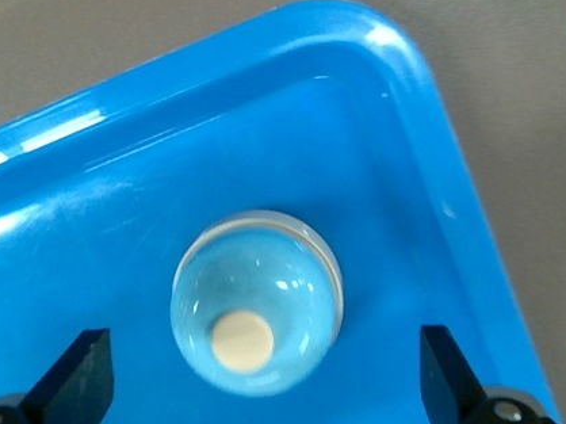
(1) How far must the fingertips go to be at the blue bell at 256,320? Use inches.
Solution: 0.2 in
